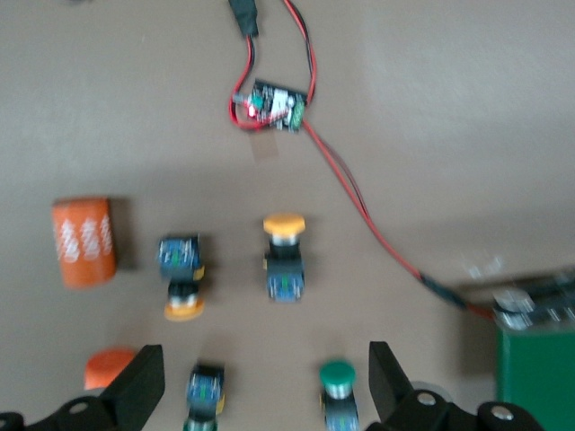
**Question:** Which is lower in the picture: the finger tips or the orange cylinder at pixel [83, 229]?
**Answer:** The finger tips are lower in the picture.

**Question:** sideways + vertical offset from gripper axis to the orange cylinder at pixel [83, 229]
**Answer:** Jog 179 mm to the left and 40 mm up.

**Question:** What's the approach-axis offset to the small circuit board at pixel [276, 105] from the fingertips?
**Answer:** Still 156 mm.

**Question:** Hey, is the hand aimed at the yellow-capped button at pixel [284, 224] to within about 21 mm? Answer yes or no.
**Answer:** no

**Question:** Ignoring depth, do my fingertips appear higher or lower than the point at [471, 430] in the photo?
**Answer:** The fingertips are higher in the photo.

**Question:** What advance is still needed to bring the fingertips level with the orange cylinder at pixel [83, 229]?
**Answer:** I'd say 155 mm.

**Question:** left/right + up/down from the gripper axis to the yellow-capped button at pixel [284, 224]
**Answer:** The sideways and vertical offset from the gripper's axis to the yellow-capped button at pixel [284, 224] is 5 mm to the right and 43 mm up.

